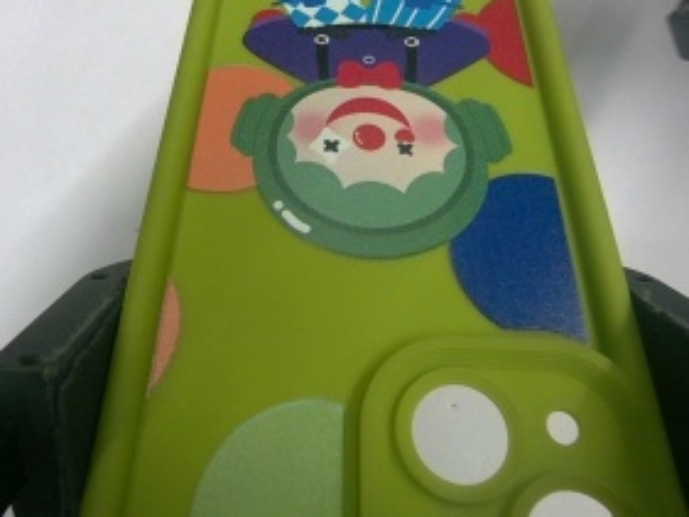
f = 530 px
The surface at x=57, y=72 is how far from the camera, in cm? roughly 21.2 centimeters
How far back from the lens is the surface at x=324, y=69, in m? roughly 0.095 meters
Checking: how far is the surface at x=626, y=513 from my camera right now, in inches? roughly 2.6 inches
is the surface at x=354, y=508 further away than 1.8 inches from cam yes
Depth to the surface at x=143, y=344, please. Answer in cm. roughly 7.3 centimeters
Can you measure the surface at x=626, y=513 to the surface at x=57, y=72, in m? roughly 0.237 meters
